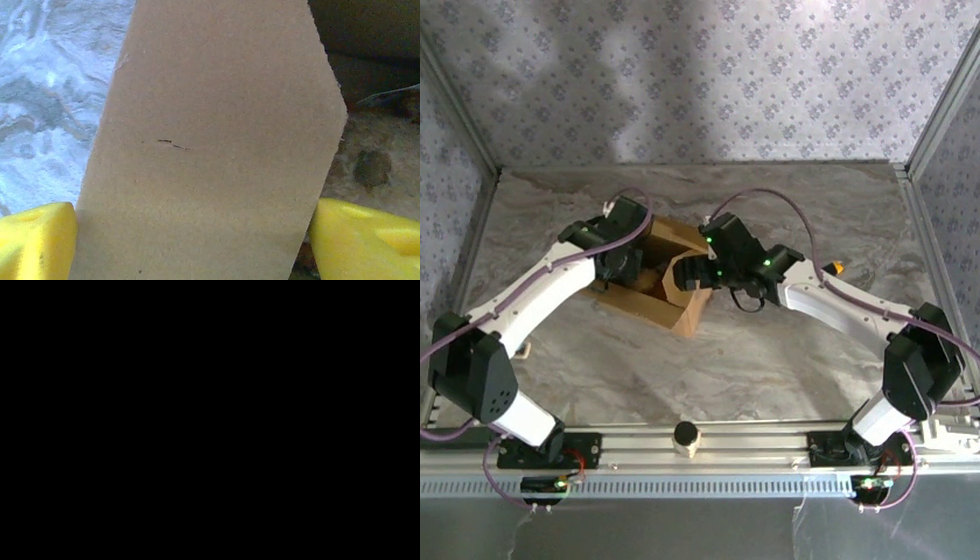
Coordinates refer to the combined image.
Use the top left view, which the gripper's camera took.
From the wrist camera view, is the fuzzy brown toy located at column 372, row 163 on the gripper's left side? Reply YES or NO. NO
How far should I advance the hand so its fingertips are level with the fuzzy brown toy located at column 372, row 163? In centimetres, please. 3.6 cm
